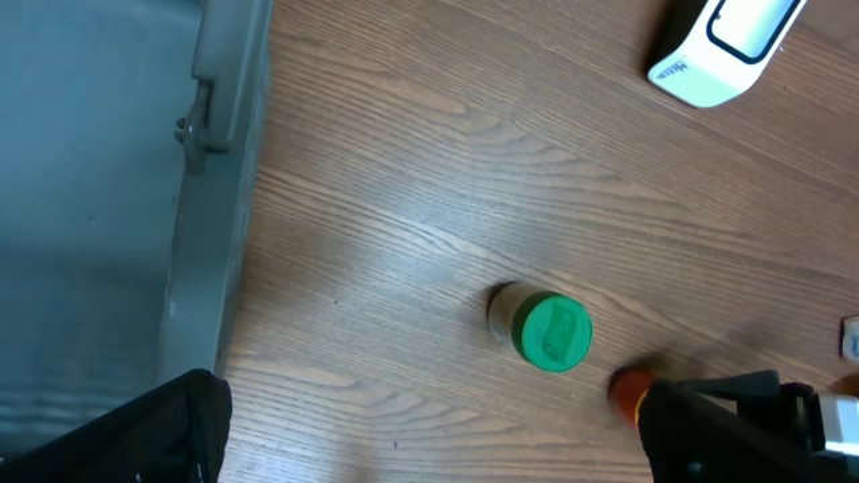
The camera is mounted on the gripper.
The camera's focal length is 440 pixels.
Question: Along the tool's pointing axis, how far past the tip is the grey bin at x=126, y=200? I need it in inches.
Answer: 10.5 inches

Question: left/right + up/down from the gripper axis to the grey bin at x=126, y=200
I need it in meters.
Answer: left: 0.254 meters and down: 0.054 meters

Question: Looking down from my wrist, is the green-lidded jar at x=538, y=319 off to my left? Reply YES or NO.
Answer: NO

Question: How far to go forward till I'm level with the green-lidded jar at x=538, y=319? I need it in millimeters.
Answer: 225 millimeters

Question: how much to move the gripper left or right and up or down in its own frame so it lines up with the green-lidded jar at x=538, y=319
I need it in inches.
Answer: right: 3.5 inches and down: 5.7 inches

